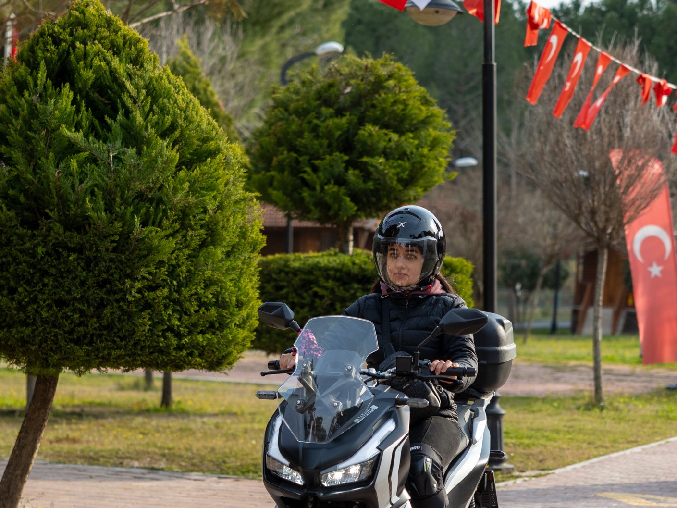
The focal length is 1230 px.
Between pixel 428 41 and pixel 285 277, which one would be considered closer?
pixel 285 277

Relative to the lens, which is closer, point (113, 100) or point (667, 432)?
point (113, 100)

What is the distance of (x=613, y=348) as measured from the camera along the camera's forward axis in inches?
1402

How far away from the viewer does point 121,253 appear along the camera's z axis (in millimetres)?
6894

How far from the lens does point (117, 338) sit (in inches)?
272

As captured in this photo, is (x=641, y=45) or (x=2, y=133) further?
(x=641, y=45)

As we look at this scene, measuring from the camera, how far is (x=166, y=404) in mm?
16513

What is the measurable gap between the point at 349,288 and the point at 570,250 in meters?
29.0

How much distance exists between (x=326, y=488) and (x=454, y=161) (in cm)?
3612

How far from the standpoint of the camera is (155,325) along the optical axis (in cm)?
697

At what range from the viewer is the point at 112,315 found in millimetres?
6863

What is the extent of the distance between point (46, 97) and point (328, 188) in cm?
937

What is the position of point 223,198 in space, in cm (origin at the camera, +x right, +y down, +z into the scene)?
(-69, -33, 733)

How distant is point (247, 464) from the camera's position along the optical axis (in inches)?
444

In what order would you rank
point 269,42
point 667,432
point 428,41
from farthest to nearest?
point 428,41
point 269,42
point 667,432

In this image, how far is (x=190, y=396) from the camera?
18.5 m

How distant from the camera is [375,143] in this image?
16.2 metres

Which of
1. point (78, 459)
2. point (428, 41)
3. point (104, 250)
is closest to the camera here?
point (104, 250)

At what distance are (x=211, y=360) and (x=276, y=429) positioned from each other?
2.88 meters

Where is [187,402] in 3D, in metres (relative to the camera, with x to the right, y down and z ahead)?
(-2.14, 2.10, 17.34)

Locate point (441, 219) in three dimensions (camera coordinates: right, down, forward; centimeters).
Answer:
(343, -114, 4086)

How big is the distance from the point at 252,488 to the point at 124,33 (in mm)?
4179

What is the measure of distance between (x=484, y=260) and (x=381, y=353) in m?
6.10
